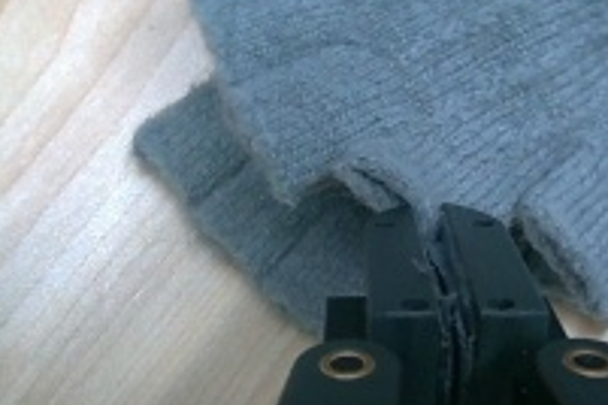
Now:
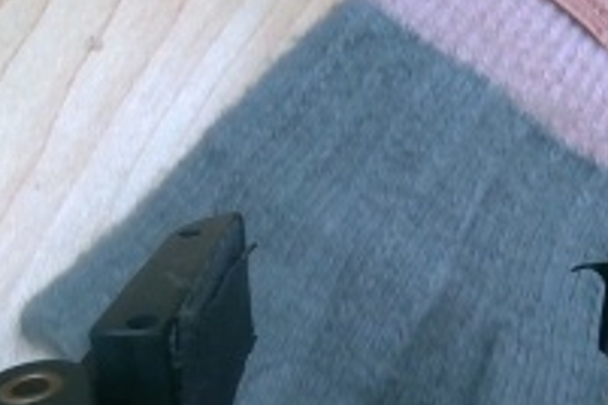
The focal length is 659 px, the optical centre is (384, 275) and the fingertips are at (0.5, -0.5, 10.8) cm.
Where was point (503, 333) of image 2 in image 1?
[583, 153]
